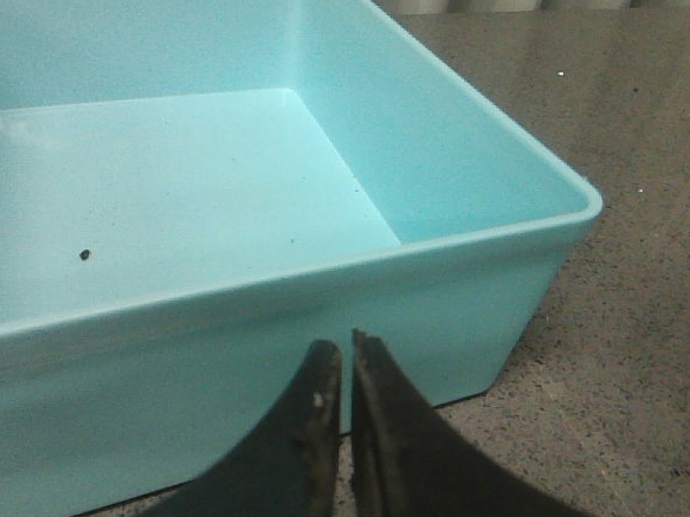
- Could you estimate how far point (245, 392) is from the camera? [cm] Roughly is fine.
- Around 18 centimeters.
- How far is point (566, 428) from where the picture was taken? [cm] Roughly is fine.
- It's 25 centimeters away.
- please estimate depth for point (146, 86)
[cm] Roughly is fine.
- Around 40 centimeters.
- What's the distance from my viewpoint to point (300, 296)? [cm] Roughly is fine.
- Depth: 16 centimeters.
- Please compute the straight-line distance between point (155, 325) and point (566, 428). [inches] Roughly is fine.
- Approximately 7 inches.
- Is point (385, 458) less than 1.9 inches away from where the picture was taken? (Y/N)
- N
